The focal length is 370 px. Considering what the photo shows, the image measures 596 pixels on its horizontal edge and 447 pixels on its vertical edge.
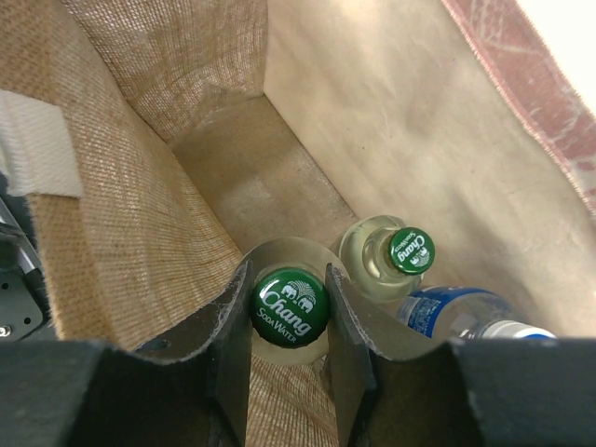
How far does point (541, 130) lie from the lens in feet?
0.492

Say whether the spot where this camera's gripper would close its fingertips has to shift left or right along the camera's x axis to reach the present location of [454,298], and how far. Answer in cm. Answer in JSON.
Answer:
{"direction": "right", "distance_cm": 9.2}

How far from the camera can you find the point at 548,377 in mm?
32

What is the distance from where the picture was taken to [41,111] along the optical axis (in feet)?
0.420

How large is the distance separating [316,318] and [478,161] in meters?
0.154

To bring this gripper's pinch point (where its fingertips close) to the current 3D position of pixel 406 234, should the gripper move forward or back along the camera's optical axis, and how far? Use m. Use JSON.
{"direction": "forward", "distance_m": 0.055}

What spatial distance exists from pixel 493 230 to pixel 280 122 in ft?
0.804

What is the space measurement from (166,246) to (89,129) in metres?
0.078

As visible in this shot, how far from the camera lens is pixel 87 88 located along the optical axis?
16.4cm

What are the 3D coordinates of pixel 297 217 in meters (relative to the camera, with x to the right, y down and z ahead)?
(0.001, -0.007, 0.371)

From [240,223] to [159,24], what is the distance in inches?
7.90

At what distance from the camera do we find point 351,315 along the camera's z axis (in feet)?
0.301

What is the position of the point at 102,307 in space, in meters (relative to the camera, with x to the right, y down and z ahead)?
(-0.068, 0.030, 0.128)

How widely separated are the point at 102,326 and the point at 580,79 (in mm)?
188

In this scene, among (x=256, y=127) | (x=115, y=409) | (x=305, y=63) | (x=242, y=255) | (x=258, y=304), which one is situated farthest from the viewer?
(x=256, y=127)

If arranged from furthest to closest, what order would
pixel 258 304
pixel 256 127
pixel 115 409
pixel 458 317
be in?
pixel 256 127
pixel 458 317
pixel 258 304
pixel 115 409

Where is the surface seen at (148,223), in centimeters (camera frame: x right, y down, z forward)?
(-7.6, -0.1, 18.8)

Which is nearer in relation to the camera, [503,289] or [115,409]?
[115,409]

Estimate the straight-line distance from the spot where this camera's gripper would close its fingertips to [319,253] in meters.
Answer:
0.019

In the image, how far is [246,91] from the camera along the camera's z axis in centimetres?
35.9

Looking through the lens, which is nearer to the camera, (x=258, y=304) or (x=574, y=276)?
(x=258, y=304)

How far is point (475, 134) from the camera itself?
190 mm

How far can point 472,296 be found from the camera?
0.205m

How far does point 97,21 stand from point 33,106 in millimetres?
79

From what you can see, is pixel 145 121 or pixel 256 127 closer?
pixel 145 121

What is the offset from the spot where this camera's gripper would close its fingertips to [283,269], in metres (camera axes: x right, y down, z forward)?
(-0.002, -0.006, -0.033)

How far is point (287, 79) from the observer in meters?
0.328
